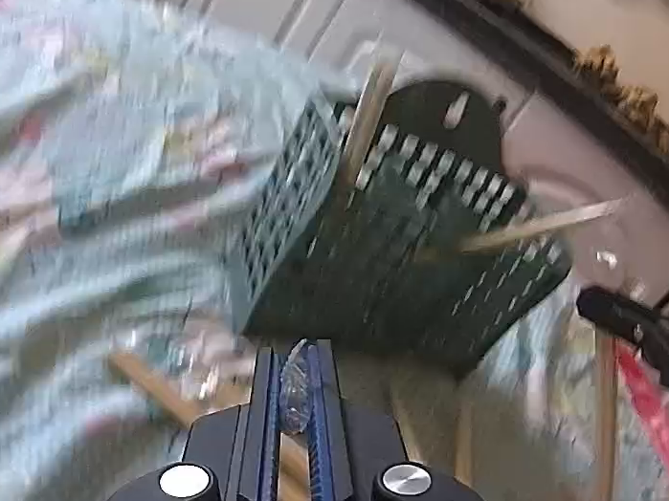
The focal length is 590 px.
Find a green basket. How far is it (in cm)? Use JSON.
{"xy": [357, 269], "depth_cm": 30.4}
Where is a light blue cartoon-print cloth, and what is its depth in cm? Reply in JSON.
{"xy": [0, 183], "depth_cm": 30.8}
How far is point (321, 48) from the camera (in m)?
1.085
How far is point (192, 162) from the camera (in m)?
0.423
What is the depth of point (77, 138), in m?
0.381
